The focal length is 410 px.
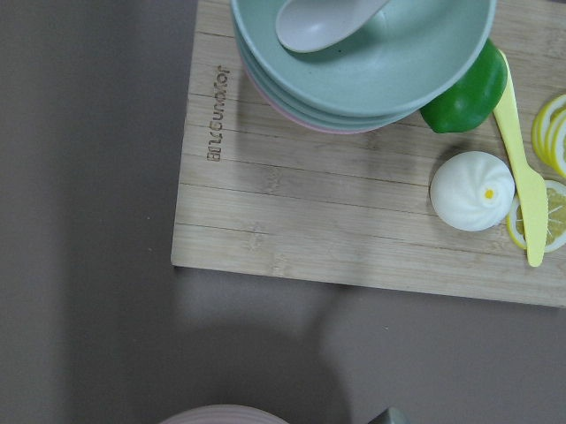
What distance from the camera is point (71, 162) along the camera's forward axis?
1.052ft

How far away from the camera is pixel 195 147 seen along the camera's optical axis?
30.9 cm

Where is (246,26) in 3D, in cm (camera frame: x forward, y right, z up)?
(20.3, -1.9, 9.2)

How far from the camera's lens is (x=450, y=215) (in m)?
0.303

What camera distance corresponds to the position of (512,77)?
31.9 centimetres

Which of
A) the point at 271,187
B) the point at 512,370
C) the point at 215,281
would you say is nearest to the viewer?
the point at 271,187

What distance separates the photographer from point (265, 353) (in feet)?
1.130

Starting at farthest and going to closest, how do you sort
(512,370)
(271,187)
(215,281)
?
1. (512,370)
2. (215,281)
3. (271,187)

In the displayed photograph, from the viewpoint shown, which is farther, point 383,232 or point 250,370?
point 250,370

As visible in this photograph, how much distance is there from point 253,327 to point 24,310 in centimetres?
18.6

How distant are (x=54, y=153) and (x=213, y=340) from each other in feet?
0.644

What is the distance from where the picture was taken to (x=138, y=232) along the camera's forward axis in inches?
12.94

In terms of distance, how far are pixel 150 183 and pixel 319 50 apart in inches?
6.55

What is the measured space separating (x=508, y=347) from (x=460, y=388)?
5.5cm

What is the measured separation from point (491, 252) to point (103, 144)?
322 mm

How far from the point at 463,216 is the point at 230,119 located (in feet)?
0.613

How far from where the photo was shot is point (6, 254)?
325mm

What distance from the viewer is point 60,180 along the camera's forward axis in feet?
1.055

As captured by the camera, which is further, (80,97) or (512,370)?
(512,370)

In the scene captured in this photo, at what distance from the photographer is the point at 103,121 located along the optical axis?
319mm

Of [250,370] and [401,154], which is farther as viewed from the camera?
[250,370]

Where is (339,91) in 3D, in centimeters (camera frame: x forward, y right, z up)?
(24.3, 3.3, 7.1)

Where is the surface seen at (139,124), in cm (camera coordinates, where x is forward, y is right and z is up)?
(32.1, -11.3, 6.8)
